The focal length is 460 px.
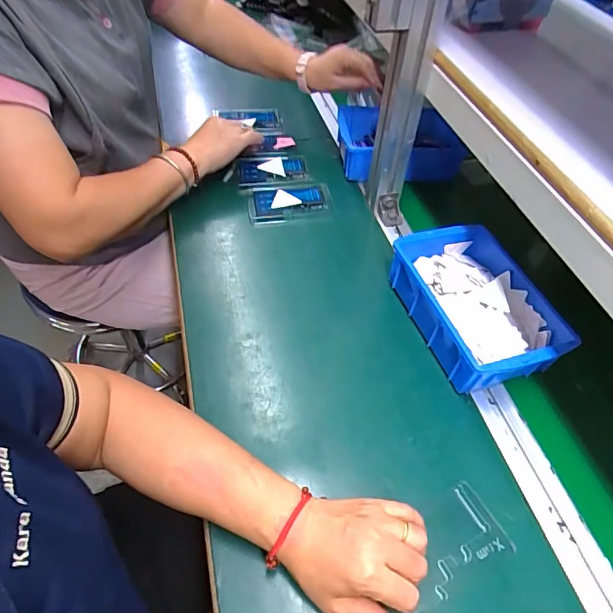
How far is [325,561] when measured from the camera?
1.132ft

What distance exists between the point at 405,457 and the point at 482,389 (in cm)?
12.1

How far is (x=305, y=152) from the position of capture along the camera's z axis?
77.3 centimetres

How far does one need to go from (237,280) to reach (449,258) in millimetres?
277

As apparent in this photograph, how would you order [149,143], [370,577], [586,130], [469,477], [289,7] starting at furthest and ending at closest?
[289,7]
[149,143]
[586,130]
[469,477]
[370,577]

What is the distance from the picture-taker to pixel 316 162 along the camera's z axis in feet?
2.569

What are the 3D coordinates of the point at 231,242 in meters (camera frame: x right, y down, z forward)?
(-0.104, -0.089, 0.636)

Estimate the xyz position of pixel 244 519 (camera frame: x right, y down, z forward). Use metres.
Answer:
(-0.050, 0.174, 0.374)

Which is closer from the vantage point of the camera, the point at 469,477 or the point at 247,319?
the point at 469,477

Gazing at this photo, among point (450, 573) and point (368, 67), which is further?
point (368, 67)

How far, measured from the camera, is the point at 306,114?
84.9 cm

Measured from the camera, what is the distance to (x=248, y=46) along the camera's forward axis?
77.0cm

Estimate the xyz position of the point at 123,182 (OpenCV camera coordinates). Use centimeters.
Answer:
(-22.8, -15.4, 57.1)

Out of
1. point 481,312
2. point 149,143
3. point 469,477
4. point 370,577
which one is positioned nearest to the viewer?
point 370,577

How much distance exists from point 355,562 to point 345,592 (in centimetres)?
2.4

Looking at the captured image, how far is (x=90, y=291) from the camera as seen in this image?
0.786 metres

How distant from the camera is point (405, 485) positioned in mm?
439

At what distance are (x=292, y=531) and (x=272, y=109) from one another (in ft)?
2.462

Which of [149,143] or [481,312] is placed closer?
[481,312]

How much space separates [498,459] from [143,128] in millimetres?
679

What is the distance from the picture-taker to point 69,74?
546 millimetres

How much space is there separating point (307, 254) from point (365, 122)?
0.277m

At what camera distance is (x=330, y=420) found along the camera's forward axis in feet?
1.580
